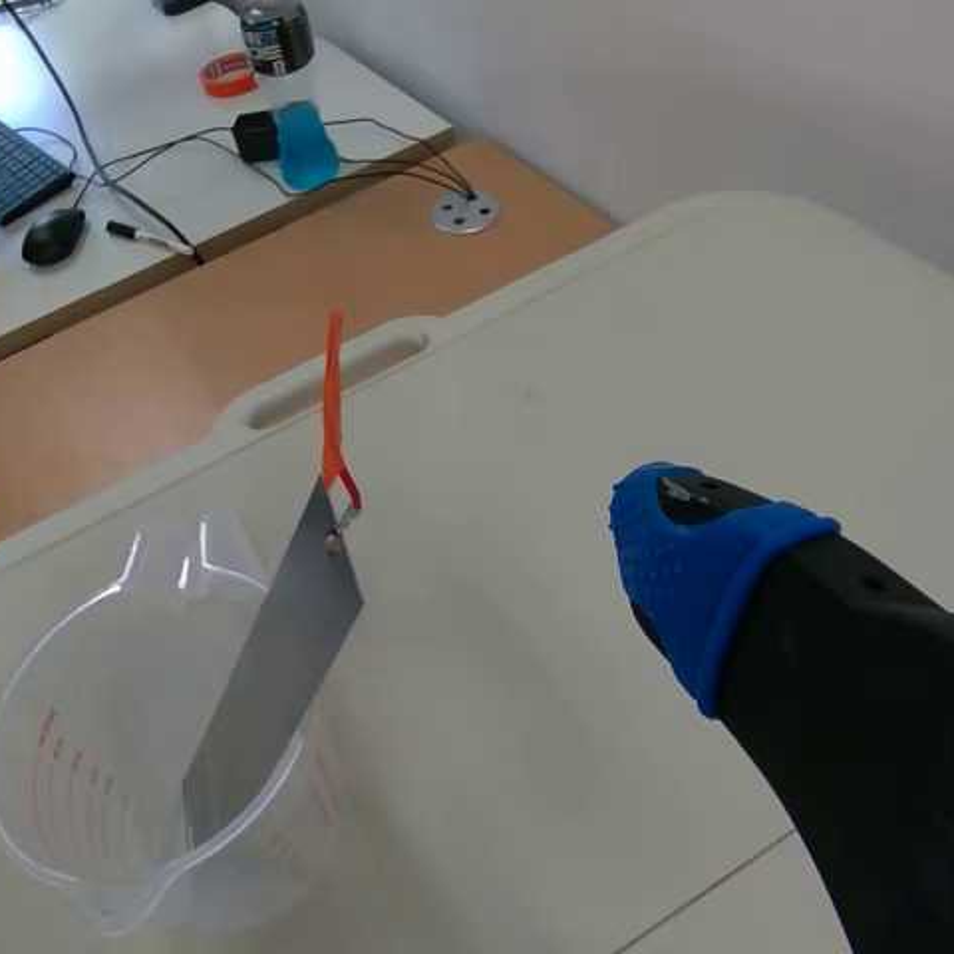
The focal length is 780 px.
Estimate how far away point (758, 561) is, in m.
0.085
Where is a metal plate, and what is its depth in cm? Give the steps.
Pixel: (460, 217)
Endpoints: (432, 212), (499, 212)
Apparent size = 499 - 432 = 67 px
True size ≈ 7.2 cm
Depth = focal length * true size / apparent size = 780 * 7.2 / 67 = 83.8 cm
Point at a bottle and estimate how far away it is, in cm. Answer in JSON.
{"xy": [273, 28], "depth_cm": 75.9}
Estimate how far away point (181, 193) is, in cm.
93.3
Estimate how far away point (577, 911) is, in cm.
23.5
